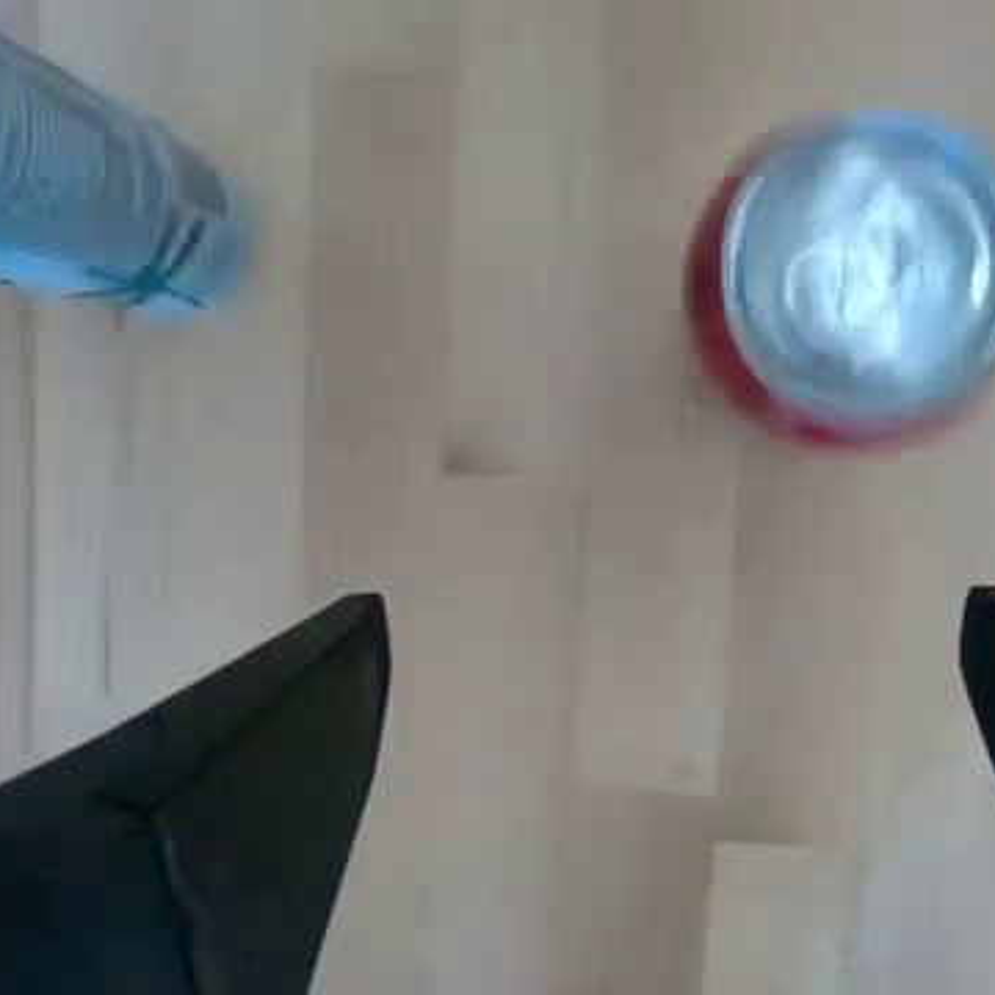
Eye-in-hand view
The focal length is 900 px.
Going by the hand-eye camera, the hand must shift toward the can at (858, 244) up.
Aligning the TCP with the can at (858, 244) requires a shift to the right.
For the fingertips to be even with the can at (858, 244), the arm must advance 0.07 m.
